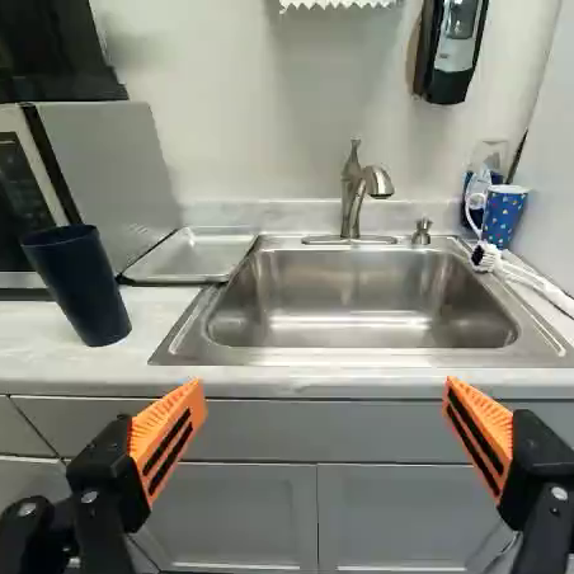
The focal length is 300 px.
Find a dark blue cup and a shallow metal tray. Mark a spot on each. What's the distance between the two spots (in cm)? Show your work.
Dark blue cup: pixel (79, 286), depth: about 41.0 cm
Shallow metal tray: pixel (189, 257), depth: about 74.6 cm
Difference in the image plane: about 10.7 cm
Depth difference = 74.6 - 41.0 = 33.6 cm
Distance = sqrt(difference in the image plane^2 + depth difference^2) = sqrt(10.7^2 + 33.6^2) = 35.3 cm
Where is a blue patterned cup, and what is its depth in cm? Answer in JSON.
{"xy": [504, 216], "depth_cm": 71.5}
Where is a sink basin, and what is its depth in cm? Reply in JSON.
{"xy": [363, 305], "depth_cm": 85.6}
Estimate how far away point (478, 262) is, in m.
0.658
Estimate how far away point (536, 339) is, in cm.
47.0
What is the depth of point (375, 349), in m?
0.460
